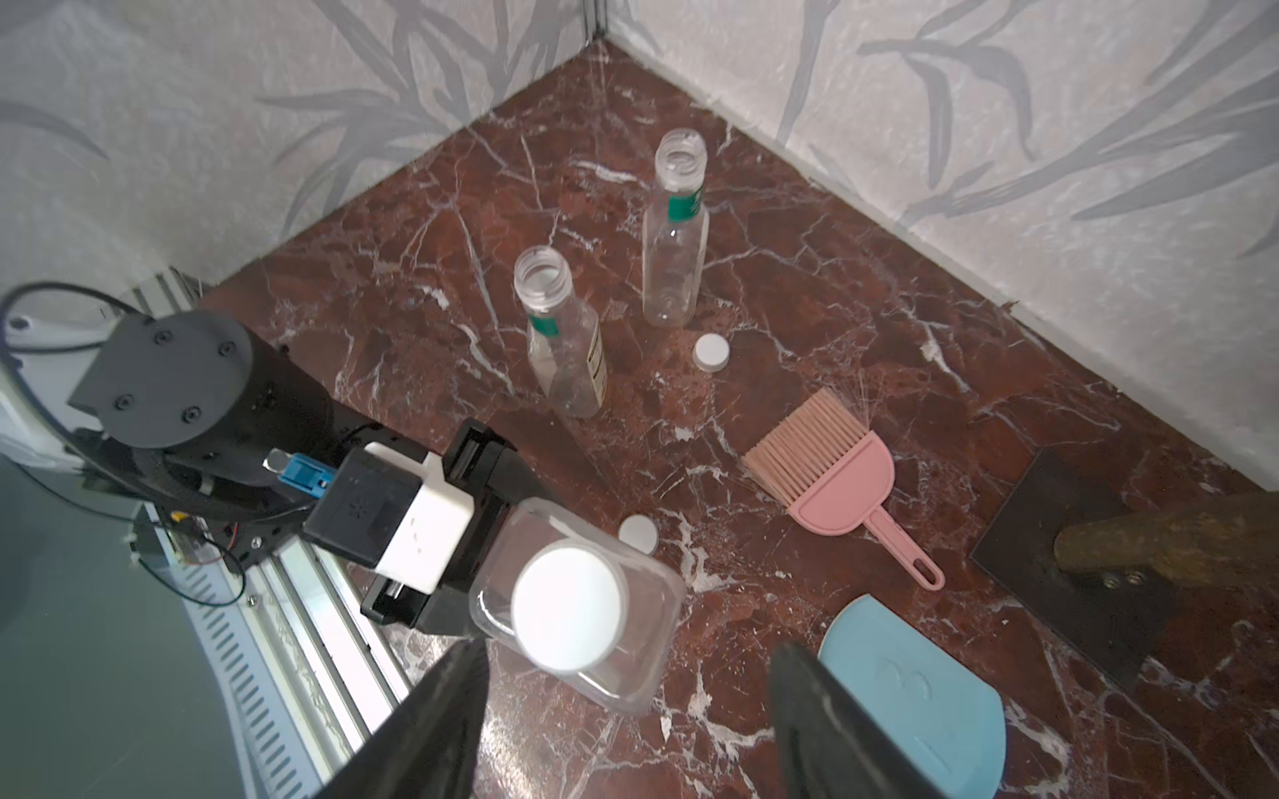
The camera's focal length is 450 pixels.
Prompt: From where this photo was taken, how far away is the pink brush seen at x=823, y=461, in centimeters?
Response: The depth is 45.6 cm.

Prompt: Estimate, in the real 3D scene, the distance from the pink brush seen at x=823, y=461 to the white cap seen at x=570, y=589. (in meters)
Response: Around 0.378 m.

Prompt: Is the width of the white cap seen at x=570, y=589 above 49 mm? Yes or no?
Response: No

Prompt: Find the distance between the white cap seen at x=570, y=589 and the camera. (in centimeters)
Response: Roughly 14.8 cm from the viewpoint.

